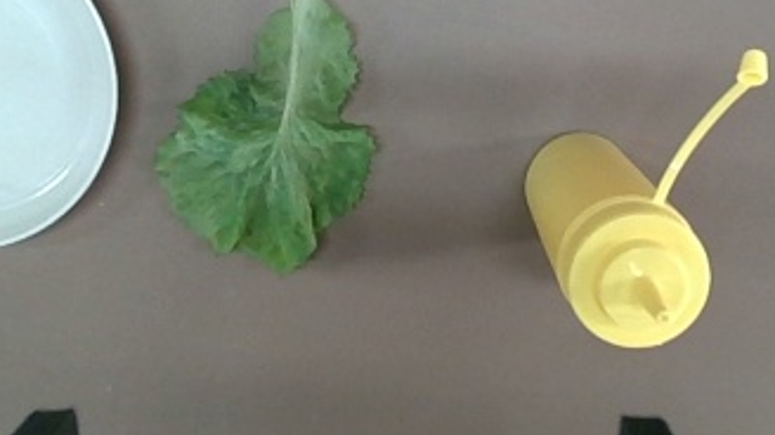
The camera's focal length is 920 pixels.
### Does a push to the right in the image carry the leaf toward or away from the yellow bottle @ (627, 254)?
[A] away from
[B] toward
B

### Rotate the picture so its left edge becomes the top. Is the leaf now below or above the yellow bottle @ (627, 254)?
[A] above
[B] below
A

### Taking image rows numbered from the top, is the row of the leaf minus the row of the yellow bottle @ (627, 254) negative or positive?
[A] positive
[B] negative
B

